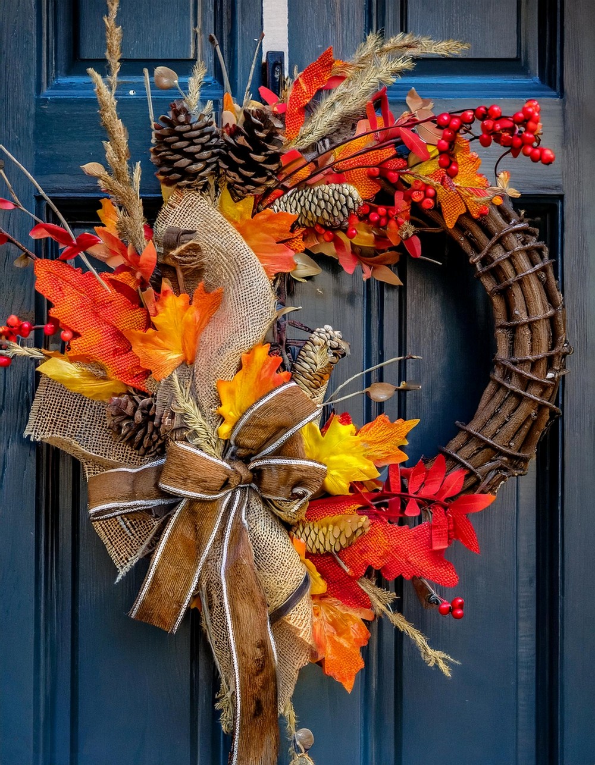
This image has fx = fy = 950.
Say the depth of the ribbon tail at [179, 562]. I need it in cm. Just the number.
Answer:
71.5
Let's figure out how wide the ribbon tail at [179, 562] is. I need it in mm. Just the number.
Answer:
38
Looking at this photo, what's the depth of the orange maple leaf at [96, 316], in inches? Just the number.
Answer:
28.7
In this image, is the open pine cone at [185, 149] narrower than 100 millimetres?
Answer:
yes
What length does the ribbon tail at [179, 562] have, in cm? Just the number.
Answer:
10.2
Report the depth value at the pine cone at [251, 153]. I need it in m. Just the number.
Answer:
0.722
